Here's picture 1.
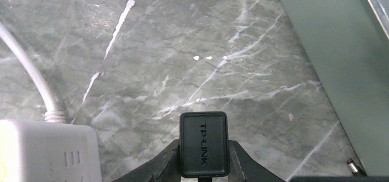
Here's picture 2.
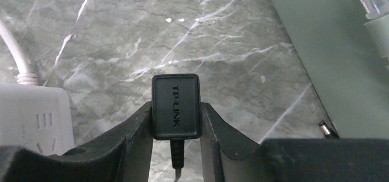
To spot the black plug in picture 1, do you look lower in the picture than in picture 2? yes
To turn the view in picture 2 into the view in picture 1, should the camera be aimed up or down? up
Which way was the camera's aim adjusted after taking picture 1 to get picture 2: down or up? down
